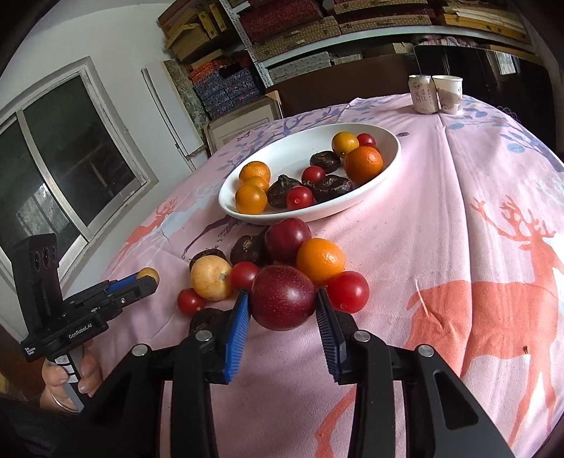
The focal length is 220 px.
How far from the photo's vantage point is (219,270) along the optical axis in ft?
0.597

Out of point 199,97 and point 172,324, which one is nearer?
point 172,324

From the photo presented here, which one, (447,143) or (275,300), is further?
(447,143)

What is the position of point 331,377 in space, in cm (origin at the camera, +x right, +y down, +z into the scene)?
(2.9, 8.7, 10.6)

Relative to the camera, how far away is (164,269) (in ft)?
0.925

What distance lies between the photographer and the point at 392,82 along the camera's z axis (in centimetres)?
87.5

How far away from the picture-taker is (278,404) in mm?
102

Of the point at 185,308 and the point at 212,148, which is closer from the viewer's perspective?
the point at 185,308

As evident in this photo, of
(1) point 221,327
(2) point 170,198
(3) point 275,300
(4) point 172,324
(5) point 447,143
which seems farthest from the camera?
(2) point 170,198

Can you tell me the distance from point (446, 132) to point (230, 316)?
0.409m

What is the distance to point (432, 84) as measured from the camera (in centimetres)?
31.2

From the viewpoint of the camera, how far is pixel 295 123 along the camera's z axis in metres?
0.610

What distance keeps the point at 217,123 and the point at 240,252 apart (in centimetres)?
154.3

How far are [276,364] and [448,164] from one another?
286mm

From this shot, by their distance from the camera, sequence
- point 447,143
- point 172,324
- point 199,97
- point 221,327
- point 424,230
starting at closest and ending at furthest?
point 221,327 < point 424,230 < point 172,324 < point 447,143 < point 199,97

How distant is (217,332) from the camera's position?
0.259 ft

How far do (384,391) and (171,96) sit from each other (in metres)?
1.814

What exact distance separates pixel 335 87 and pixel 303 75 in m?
0.207

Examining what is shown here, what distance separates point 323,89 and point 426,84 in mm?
919

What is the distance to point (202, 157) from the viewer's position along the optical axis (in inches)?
62.64

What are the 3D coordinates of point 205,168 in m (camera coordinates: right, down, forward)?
(-0.221, -0.177, 0.594)

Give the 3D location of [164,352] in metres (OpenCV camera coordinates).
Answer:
(-0.047, 0.048, 0.067)

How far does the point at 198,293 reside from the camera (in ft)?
0.594
